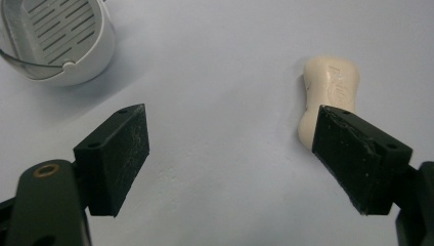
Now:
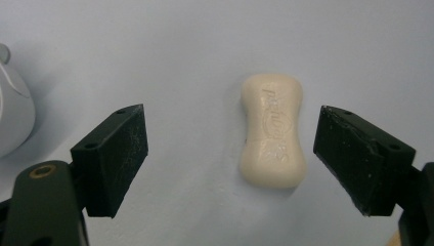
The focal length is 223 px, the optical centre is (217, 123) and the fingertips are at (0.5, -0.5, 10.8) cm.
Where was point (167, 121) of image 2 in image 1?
[230, 85]
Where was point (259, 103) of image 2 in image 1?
[325, 76]
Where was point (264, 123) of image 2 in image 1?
[329, 94]
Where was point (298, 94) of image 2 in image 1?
[357, 76]
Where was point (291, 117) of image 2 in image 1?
[352, 92]
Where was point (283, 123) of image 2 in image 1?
[345, 96]
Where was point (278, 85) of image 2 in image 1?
[343, 65]
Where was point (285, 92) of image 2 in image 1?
[348, 71]
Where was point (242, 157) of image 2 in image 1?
[301, 122]
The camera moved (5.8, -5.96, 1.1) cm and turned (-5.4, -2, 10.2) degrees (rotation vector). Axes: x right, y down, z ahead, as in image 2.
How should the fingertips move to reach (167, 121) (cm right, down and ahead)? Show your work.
In image 1: (230, 85)
Lens distortion: small
Without the rotation = (230, 85) rotated by (5.4, 2, -10.2) degrees = (229, 60)
Disparity in x = 229 - 167 = 62 px
Pixels from centre = 229 - 217 = 12 px
Depth = (focal length * move right - pixels from centre * move ahead) / disparity = (223 * 5.8 - 12 * 1.1) / 62 = (1293.4 - 13.2) / 62 = 1280.2 / 62 = 20.6 cm
Right of the camera = (x - centre x) * depth / focal length = (167 - 217) * 20.6 / 223 = -4.6 cm
Down from the camera = (y - centre y) * depth / focal length = (121 - 123) * 20.6 / 223 = -0.2 cm
Offset = (right, down, depth) - fingertips = (-4.6, -0.2, 20.6) - (0.5, -0.5, 10.8) = (-5.1, 0.3, 9.8) cm
Would the fingertips close on that exact spot? no
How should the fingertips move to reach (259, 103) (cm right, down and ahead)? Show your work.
In image 1: (325, 76)
Lens distortion: small
Without the rotation = (325, 76) rotated by (5.4, 2, -10.2) degrees = (326, 32)
Disparity in y = 32 - 103 = -71 px
Pixels from centre = 32 - 123 = -91 px
Depth = (focal length * move down - pixels from centre * move ahead) / disparity = (223 * (-5.96) - (-91) * 1.1) / (-71) = (-1329.08 - (-100.1)) / (-71) = -1228.98 / (-71) = 17.3 cm
Right of the camera = (x - centre x) * depth / focal length = (259 - 217) * 17.3 / 223 = 3.3 cm
Down from the camera = (y - centre y) * depth / focal length = (103 - 123) * 17.3 / 223 = -1.6 cm
Offset = (right, down, depth) - fingertips = (3.3, -1.6, 17.3) - (0.5, -0.5, 10.8) = (2.8, -1.1, 6.5) cm
Would the fingertips close on that exact spot? no
